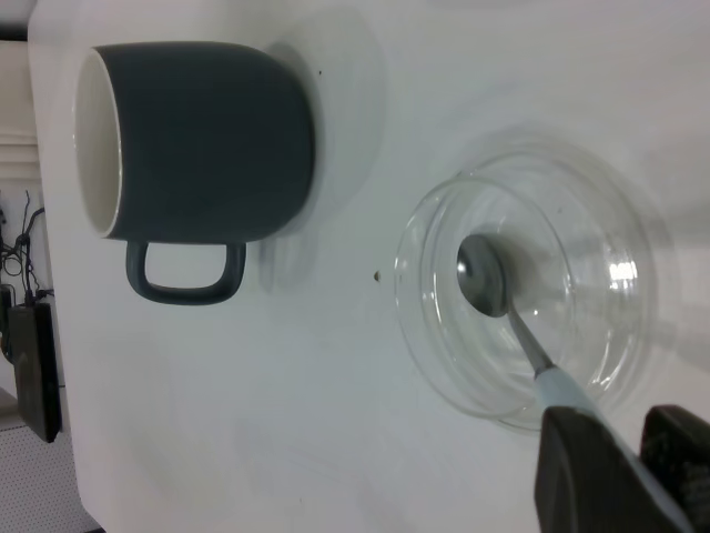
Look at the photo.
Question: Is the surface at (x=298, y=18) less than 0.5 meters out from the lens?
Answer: yes

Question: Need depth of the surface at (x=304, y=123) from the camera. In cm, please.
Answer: It's 30.2 centimeters away.

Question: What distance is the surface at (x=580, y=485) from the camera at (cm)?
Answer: Looks like 9.6 centimeters.

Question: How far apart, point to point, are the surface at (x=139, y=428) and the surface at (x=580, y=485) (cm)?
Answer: Just about 54.9 centimeters.

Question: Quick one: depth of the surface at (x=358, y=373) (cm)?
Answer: Depth: 29.9 centimeters.

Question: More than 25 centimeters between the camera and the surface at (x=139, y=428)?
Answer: yes

